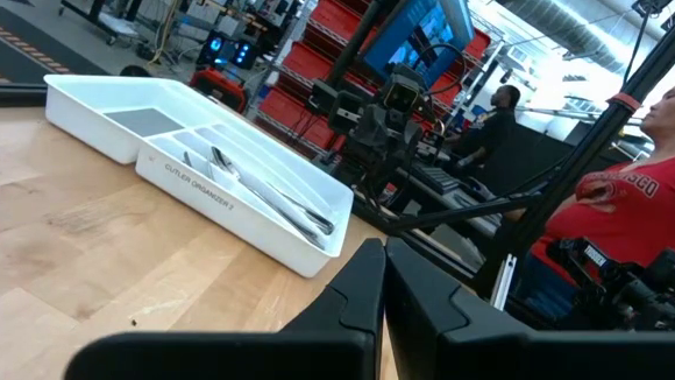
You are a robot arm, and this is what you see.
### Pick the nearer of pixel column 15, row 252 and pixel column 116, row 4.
pixel column 15, row 252

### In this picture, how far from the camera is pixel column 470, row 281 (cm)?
80

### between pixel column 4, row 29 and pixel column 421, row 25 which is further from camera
pixel column 4, row 29

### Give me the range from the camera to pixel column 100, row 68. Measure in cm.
294

